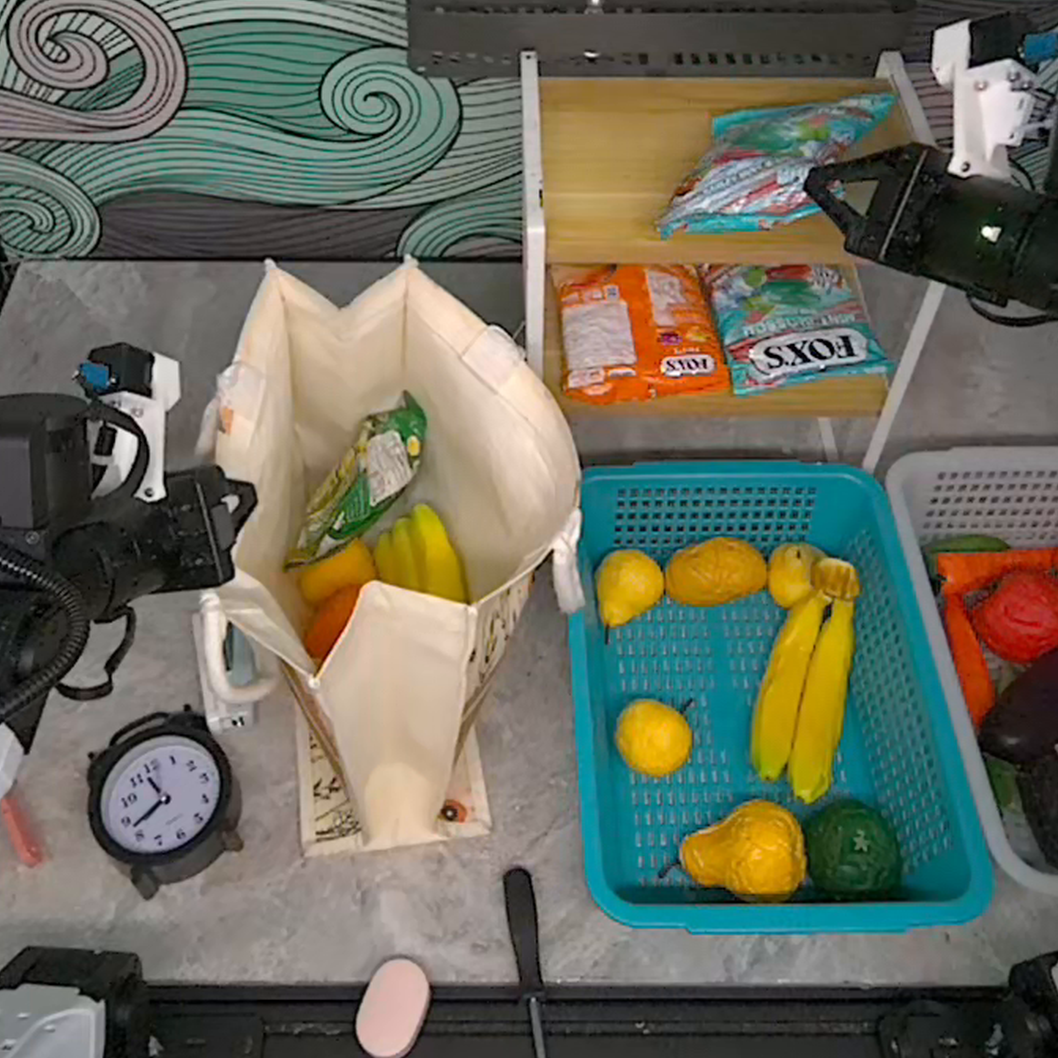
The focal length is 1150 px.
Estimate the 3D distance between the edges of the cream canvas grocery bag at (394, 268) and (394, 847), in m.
0.428
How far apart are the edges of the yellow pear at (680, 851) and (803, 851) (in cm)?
8.5
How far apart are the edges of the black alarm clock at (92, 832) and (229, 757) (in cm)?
10.8
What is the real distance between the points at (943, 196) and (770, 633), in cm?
46.5
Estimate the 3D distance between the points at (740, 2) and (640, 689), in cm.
57.8
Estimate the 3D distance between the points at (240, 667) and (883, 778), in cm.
49.3
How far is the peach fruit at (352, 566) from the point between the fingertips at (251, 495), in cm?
20.0
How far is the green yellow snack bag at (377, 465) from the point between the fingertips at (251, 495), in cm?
19.3
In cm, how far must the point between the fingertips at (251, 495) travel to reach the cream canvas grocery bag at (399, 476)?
21.4
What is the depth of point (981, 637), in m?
0.916
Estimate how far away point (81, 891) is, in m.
0.832
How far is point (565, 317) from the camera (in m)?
0.952
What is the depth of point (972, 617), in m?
0.933
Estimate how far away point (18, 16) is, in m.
1.053
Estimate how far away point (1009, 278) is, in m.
0.584
